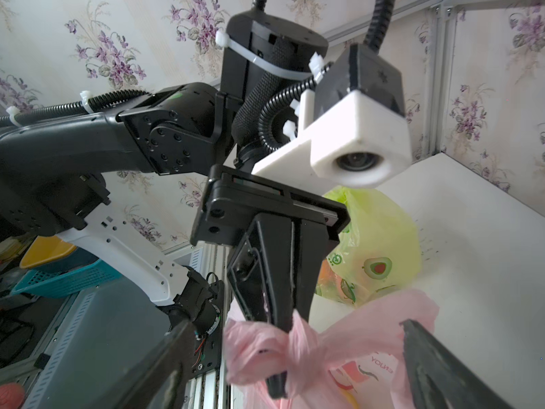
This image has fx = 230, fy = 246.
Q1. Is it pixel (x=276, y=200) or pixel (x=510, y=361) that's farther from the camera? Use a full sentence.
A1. Of pixel (x=276, y=200) and pixel (x=510, y=361), the more remote from the camera is pixel (x=510, y=361).

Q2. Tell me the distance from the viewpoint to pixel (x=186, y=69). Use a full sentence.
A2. From the viewpoint of this photo, pixel (x=186, y=69) is 55.0 cm away.

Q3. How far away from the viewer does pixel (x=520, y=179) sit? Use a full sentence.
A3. The range from the camera to pixel (x=520, y=179) is 47.9 cm.

